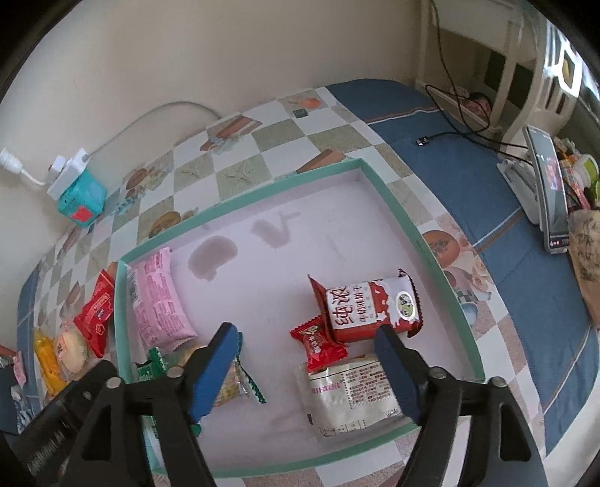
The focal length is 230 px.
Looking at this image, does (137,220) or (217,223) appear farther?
(137,220)

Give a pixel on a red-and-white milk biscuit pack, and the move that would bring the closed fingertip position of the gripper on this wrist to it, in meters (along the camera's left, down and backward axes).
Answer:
(369, 309), offset (-0.045, -0.005, -0.024)

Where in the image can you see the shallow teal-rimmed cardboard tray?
(424,240)

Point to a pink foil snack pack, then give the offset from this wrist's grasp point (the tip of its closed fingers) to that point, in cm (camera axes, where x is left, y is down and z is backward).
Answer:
(159,300), offset (12.6, -0.5, -4.1)

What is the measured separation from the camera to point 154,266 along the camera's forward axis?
18.4 centimetres

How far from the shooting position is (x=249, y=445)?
143 mm

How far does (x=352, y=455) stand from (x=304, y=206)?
0.729 ft

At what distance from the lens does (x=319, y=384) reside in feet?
0.463

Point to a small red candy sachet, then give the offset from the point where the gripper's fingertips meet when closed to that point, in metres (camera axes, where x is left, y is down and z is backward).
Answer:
(319, 343), offset (-0.010, 0.019, -0.025)

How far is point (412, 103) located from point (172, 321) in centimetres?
47.5

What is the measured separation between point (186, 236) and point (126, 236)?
138 millimetres

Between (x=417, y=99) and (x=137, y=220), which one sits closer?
(x=137, y=220)

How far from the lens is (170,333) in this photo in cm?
16.4

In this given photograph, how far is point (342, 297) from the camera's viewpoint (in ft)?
0.525

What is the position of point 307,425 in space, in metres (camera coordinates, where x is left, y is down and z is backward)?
(-0.003, 0.125, -0.147)

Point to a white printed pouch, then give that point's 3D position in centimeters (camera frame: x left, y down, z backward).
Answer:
(353, 393), at (-3.3, 8.8, -13.7)

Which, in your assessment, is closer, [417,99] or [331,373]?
[331,373]

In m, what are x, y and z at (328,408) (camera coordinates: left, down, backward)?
(-0.016, 0.097, -0.132)

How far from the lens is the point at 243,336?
0.601ft

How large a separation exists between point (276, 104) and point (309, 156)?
0.525ft

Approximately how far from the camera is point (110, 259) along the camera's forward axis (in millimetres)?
248

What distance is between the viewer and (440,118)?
0.282 metres
